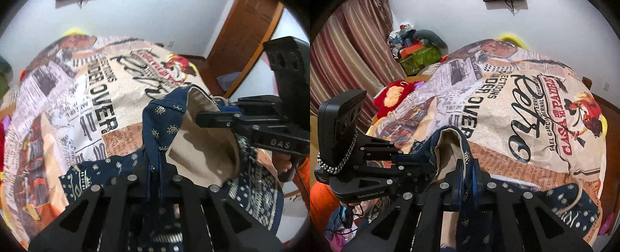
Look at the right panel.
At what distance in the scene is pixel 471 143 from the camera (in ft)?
0.886

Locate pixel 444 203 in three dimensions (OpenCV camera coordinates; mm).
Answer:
(-13, 46, 64)

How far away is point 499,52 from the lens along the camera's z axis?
0.457 meters

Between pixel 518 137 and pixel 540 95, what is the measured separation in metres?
0.143

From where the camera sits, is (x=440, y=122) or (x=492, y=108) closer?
(x=492, y=108)

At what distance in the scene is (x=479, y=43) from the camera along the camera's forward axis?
535 millimetres

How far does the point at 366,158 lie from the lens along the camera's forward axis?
12.3 cm

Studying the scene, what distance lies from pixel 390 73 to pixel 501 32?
1568 millimetres

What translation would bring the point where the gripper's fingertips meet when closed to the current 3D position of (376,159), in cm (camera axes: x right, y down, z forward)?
(-13.2, 0.5, 0.4)

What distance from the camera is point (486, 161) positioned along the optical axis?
0.236 metres

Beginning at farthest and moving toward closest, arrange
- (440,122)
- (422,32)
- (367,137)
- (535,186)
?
(422,32), (440,122), (535,186), (367,137)

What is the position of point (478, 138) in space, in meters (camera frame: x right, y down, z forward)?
(0.028, 0.017, 0.270)

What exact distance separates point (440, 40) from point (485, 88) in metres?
1.440

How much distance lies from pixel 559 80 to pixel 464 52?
1.614 ft

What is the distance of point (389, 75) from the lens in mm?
1356

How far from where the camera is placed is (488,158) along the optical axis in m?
0.241

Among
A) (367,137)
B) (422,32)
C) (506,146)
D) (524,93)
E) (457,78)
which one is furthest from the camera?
(422,32)

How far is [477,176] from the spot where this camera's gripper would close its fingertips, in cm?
4.3

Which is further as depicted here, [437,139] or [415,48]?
[415,48]

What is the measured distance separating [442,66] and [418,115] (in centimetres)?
32.4

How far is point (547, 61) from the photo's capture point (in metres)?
0.352

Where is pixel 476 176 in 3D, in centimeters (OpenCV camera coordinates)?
(0.8, 3.6, 8.7)

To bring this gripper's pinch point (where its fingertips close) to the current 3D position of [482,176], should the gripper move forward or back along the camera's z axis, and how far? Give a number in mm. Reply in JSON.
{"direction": "back", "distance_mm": 42}

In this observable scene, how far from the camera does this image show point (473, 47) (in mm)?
542

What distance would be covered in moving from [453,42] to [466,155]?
1654 mm

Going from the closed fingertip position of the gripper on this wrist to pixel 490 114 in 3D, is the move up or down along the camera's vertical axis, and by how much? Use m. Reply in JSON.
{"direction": "up", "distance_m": 0.072}

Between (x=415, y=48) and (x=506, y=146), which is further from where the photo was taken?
(x=415, y=48)
